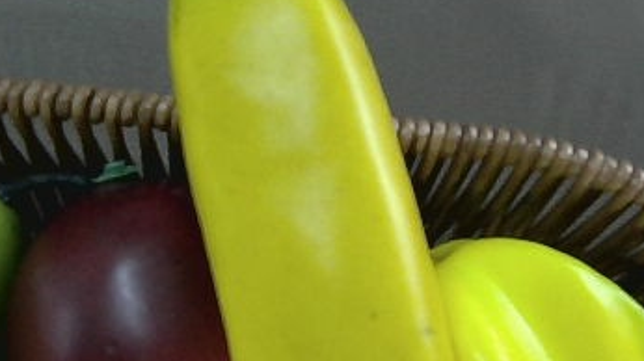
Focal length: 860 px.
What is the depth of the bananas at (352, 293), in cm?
13.4
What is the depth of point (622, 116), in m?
0.212
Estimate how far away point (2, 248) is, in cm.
17.2
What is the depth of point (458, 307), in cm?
14.2
